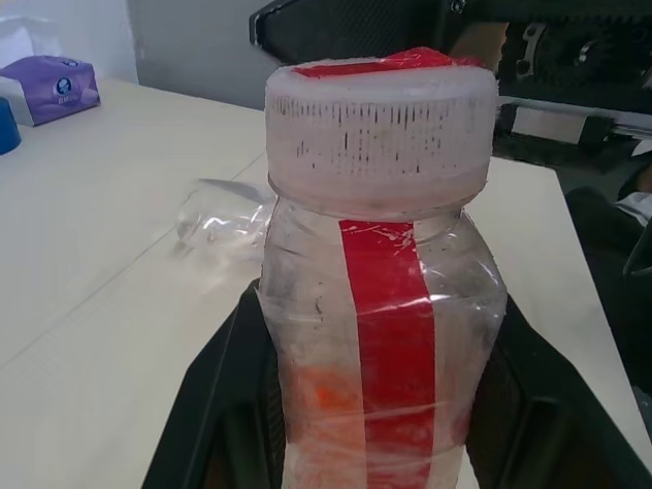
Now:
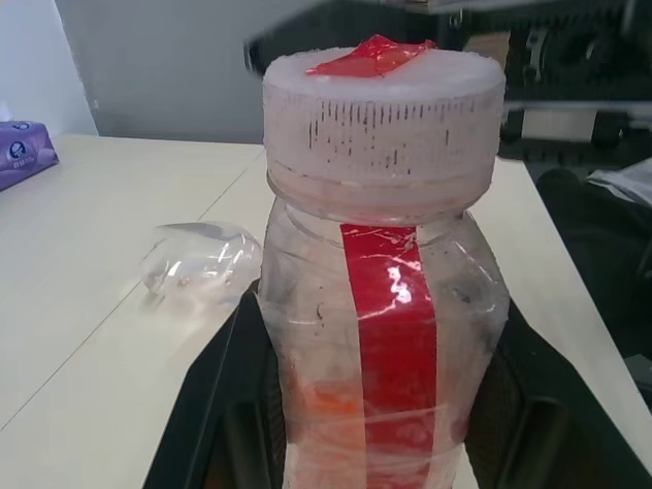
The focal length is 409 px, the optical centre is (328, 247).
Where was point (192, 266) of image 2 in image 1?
[224, 223]
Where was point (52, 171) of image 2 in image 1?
[93, 112]
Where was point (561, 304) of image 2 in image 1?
[574, 316]
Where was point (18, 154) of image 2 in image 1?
[63, 90]
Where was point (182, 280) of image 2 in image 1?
[211, 235]
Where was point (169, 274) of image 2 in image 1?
[202, 227]
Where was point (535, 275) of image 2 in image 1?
[553, 285]
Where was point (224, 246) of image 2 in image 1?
[257, 208]
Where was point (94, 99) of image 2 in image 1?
[141, 49]
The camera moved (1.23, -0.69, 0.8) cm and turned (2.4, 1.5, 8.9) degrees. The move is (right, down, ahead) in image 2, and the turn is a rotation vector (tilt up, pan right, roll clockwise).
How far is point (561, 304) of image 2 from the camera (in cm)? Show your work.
In image 1: (574, 316)
Lens distortion: small
Without the rotation = (574, 316) rotated by (-2.4, -1.5, -8.9) degrees = (570, 295)
Parallax in x = 570 − 561 = 9 px, too small to triangulate
Depth ≈ 31.5 cm
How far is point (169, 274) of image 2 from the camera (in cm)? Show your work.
In image 1: (202, 227)
Lens distortion: small
Without the rotation = (202, 227) rotated by (-2.4, -1.5, -8.9) degrees = (190, 265)
Parallax in x = 190 − 169 = 21 px
Pixels from centre = 190 − 328 = -138 px
Depth = (focal length × move right − pixels from centre × move ahead) ÷ parallax = (409 × 1.23 − (-138) × 0.8) ÷ 21 = (503.07 − (-110.4)) ÷ 21 = 613.47 ÷ 21 = 29.2 cm
